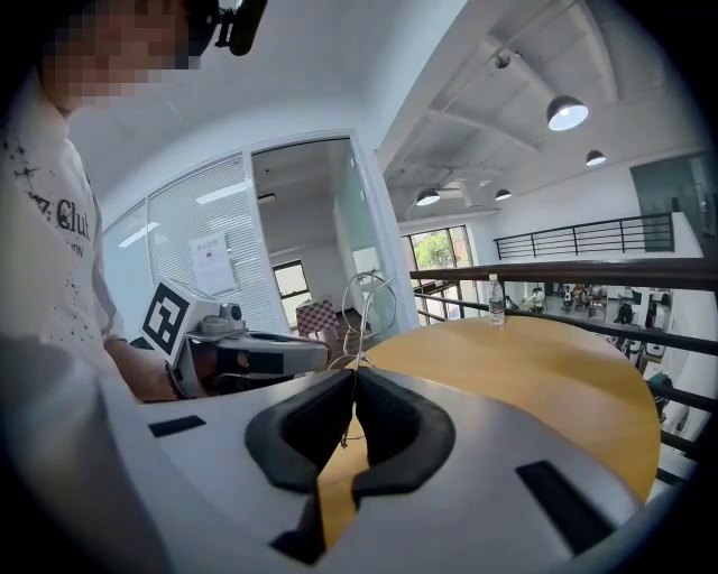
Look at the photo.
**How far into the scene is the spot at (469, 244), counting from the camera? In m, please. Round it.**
5.39

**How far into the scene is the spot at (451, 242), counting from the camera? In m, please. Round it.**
5.33

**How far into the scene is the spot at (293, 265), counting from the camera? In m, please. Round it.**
3.99

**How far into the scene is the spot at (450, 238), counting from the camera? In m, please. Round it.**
5.31

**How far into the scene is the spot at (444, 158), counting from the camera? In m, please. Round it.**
3.34

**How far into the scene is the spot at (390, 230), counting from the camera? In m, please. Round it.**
1.31

